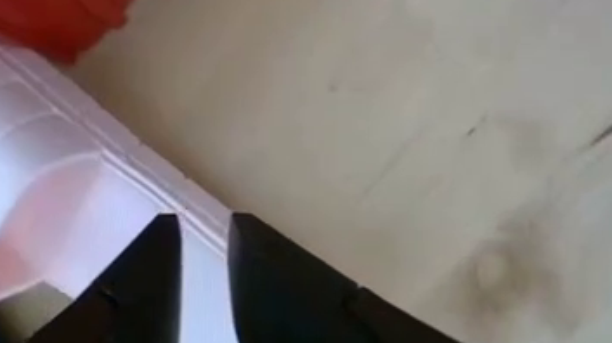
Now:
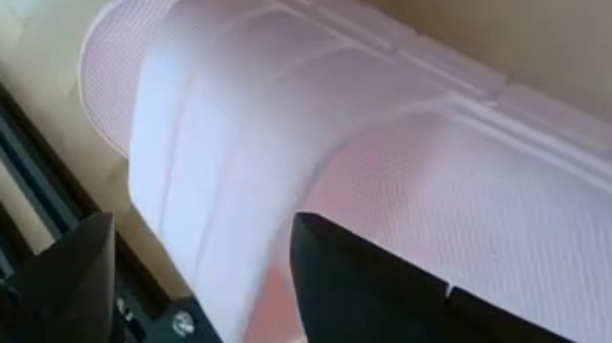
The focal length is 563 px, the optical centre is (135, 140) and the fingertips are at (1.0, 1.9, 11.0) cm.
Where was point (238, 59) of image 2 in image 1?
out of view
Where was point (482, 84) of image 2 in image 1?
[124, 144]
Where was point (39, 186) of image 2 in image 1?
out of view
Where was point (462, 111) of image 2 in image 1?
[107, 160]
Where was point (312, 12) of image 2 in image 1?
[38, 87]
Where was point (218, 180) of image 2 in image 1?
out of view
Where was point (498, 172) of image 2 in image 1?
[123, 194]
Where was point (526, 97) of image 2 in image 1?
[146, 154]
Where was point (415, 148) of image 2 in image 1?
[84, 179]
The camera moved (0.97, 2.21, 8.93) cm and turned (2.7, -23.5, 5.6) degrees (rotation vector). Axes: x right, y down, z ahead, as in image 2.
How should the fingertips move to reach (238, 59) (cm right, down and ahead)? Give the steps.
In image 1: out of view, so can't triangulate
Depth by eye ≈ 14.6 cm
Right of the camera = (x - centre x) · depth / focal length = (238 - 135) · 14.6 / 563 = 2.7 cm
Down from the camera = (y - centre y) · depth / focal length = (59 - 140) · 14.6 / 563 = -2.1 cm
Offset = (right, down, depth) - fingertips = (2.7, -2.1, 14.6) - (1.0, 1.9, 11.0) = (1.7, -4.0, 3.6) cm
Between the fingers? no
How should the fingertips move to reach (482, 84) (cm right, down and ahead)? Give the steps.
In image 1: (124, 144)
Lens distortion: small
Without the rotation = (124, 144) rotated by (-2.7, 23.5, -5.6) degrees = (369, 161)
Disparity in x = 369 - 482 = -113 px
Pixels from centre = 369 - 135 = 234 px
Depth = (focal length · move right - pixels from centre · move ahead) / disparity = (563 · 0.97 - 234 · 8.93) / (-113) = (546.11 - 2089.62) / (-113) = -1543.51 / (-113) = 13.7 cm
Right of the camera = (x - centre x) · depth / focal length = (482 - 135) · 13.7 / 563 = 8.4 cm
Down from the camera = (y - centre y) · depth / focal length = (84 - 140) · 13.7 / 563 = -1.4 cm
Offset = (right, down, depth) - fingertips = (8.4, -1.4, 13.7) - (1.0, 1.9, 11.0) = (7.4, -3.3, 2.7) cm
Between the fingers? no
